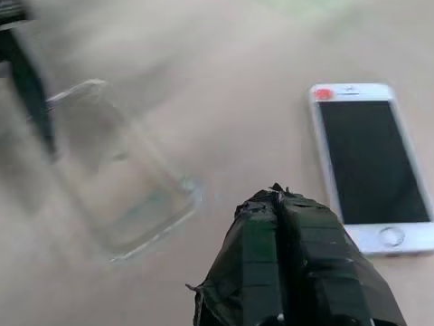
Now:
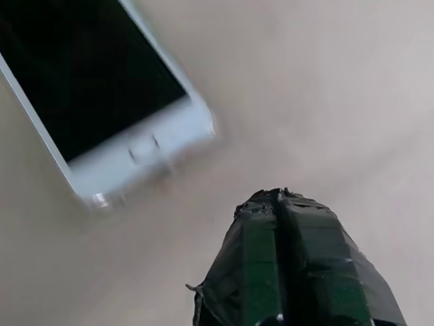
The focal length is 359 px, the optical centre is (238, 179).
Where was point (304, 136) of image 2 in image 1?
hidden
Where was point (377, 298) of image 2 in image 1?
on the gripper
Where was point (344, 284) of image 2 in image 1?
on the gripper
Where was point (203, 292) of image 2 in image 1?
on the gripper
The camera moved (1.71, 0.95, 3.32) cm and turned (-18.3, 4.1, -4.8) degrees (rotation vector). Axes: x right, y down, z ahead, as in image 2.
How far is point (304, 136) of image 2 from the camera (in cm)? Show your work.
Match in image 1: hidden, so can't triangulate
Estimated depth ≈ 14.9 cm
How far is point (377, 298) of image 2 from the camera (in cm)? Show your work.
Match in image 1: it moves with the camera, so can't triangulate
Estimated depth ≈ 6.0 cm
